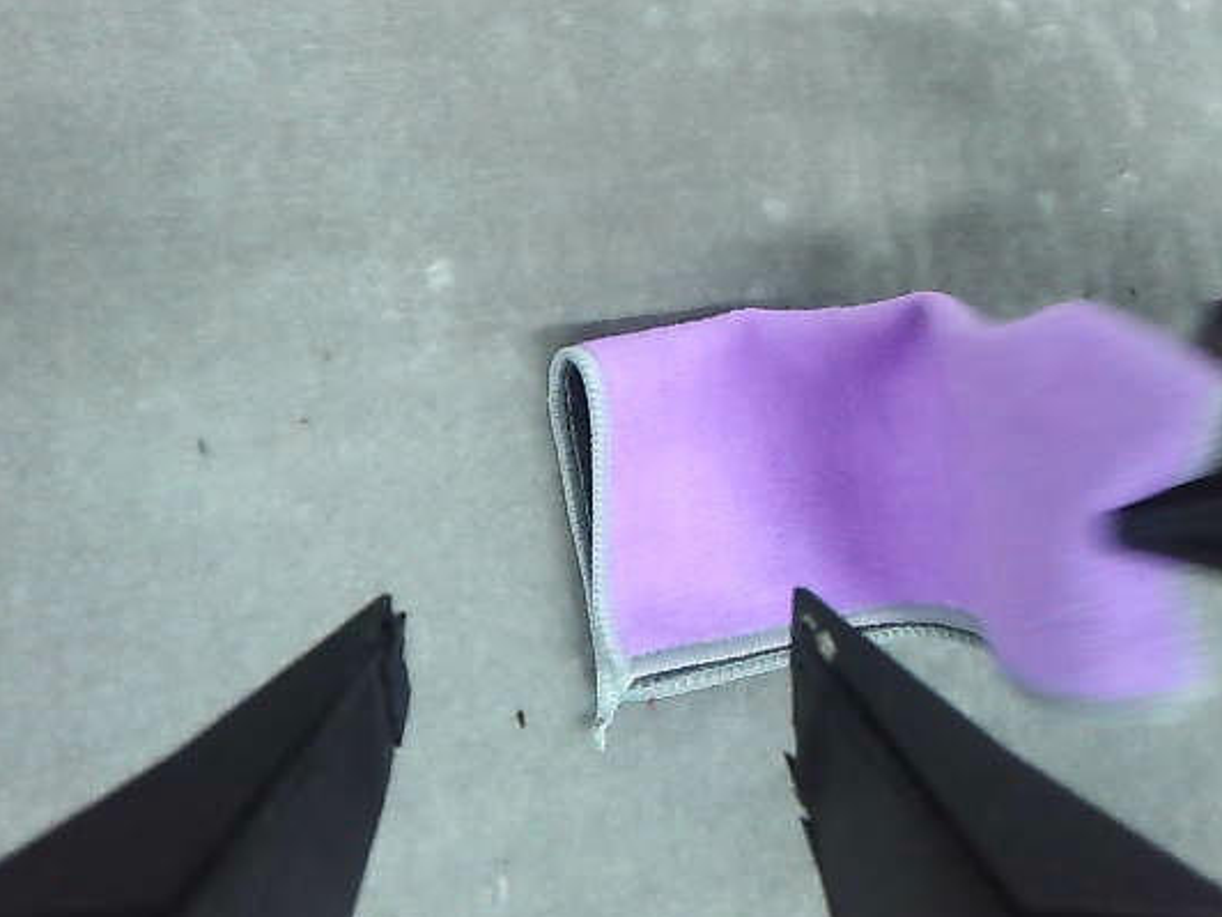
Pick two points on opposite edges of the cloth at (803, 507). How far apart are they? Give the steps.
Actual span ≈ 16.6 cm
Edges: (570, 520), (1164, 489)
Span in the image = √((1164 - 570)² + (520 - 489)²) = 595 px
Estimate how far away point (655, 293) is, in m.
0.356
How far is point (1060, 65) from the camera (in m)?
0.440
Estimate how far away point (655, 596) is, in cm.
32.5
